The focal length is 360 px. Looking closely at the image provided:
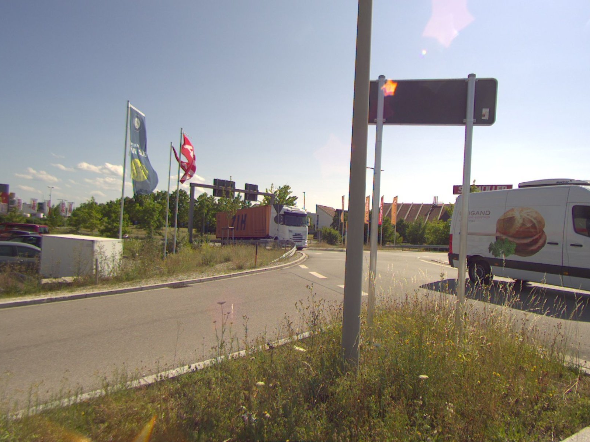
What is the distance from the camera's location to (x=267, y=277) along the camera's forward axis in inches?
395

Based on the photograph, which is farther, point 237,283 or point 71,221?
point 71,221

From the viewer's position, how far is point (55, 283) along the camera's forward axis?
1026 cm

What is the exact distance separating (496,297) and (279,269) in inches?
251

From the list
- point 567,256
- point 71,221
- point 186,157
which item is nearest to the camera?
point 567,256

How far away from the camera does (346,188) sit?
10.2 feet

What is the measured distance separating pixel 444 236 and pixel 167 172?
748 inches

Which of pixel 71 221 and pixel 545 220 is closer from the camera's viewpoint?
pixel 545 220

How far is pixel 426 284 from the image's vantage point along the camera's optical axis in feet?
30.9

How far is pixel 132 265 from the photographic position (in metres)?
10.7

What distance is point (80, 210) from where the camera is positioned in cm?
5349

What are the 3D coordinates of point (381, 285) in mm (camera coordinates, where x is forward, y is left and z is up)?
(9035, -2158, -1546)

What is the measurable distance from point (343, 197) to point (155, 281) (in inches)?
267

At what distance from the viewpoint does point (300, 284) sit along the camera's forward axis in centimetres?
904

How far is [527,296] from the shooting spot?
8.12m

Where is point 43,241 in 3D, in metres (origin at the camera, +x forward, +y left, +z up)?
(13.63, 9.44, -0.72)

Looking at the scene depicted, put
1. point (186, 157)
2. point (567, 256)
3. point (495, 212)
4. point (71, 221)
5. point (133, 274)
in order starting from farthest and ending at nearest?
point (71, 221) > point (186, 157) > point (133, 274) > point (495, 212) > point (567, 256)

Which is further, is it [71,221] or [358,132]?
[71,221]

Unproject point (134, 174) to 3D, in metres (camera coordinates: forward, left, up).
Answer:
(17.21, 7.63, 2.11)

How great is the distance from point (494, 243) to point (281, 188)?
57.5 meters

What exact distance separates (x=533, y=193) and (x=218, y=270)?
28.7 ft

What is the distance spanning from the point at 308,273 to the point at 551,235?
20.9ft

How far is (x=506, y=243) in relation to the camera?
950cm
